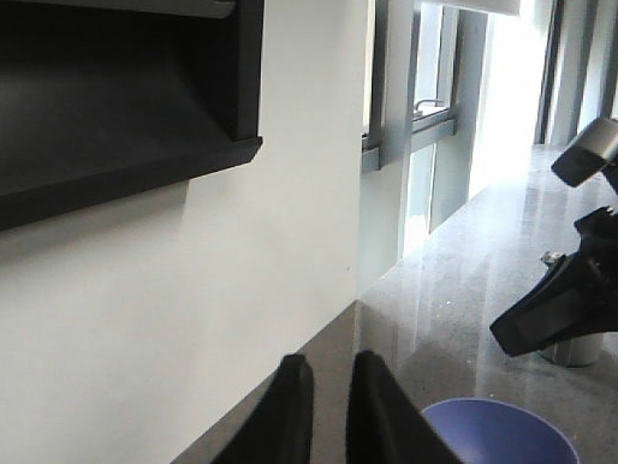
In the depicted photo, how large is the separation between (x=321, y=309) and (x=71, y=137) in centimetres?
52.7

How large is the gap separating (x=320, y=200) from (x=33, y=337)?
41.6 centimetres

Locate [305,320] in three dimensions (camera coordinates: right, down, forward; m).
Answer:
(-0.004, 0.118, 0.791)

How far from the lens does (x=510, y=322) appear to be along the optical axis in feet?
1.366

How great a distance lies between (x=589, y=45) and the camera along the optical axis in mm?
2161

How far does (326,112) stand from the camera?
2.388 feet

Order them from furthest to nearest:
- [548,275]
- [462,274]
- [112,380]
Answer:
[462,274]
[112,380]
[548,275]

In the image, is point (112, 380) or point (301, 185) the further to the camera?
point (301, 185)

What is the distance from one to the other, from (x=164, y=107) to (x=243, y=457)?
0.385 meters

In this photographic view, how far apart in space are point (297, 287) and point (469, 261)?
1.521 ft

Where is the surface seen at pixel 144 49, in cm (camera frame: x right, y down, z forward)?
(-11.5, -12.8, 42.4)

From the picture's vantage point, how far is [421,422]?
0.083 m

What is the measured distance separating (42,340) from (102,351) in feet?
0.197

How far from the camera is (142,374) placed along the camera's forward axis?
0.522 metres

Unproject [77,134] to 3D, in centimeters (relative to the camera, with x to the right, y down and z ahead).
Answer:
(-13.7, -5.8, 36.1)

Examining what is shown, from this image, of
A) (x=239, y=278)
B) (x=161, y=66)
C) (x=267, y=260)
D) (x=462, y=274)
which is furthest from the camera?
(x=462, y=274)

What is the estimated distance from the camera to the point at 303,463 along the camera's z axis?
7.1 centimetres

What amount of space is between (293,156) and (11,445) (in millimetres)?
395

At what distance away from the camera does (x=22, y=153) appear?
12.91 inches

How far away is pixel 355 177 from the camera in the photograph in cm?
84.4

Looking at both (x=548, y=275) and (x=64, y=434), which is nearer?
(x=548, y=275)

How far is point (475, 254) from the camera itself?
1.134m

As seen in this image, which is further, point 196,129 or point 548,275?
point 196,129
